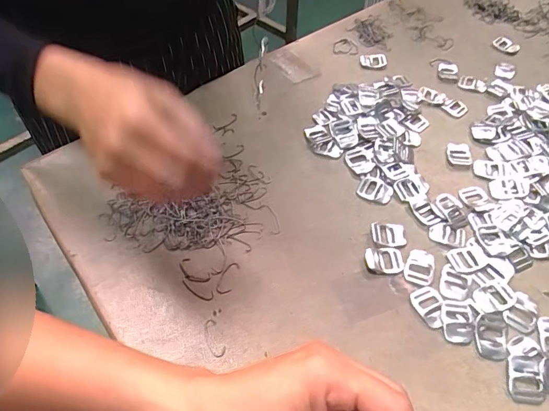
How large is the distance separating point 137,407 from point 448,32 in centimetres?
74.4

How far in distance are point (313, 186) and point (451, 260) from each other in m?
0.17

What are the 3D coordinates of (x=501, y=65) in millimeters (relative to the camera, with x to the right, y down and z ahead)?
(357, -220, 641)

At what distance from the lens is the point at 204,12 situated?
508mm

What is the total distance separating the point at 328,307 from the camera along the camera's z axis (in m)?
0.39

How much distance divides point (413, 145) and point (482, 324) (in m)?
0.24

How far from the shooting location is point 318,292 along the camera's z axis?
403 mm

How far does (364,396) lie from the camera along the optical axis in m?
0.19

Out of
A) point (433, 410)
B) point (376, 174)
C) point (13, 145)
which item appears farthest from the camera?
point (13, 145)

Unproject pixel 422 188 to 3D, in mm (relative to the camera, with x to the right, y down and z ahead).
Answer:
(175, -21, 482)

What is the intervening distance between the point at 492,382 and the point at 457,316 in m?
0.06

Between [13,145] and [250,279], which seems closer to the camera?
[250,279]

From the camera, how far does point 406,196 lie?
47.5cm

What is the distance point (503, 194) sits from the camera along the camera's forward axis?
47.5cm

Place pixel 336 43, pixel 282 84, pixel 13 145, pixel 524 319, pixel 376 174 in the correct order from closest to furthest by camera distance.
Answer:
pixel 524 319
pixel 376 174
pixel 282 84
pixel 336 43
pixel 13 145

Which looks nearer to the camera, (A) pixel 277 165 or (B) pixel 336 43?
(A) pixel 277 165

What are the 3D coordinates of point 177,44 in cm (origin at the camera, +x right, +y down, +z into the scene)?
(-12.6, -21.1, 53.0)

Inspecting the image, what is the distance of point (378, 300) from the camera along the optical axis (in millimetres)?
398

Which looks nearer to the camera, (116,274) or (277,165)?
(116,274)

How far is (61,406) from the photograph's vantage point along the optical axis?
240 mm

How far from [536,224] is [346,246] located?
0.21 meters

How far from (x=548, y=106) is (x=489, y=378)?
40.1 centimetres

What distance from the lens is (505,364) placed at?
1.182 feet
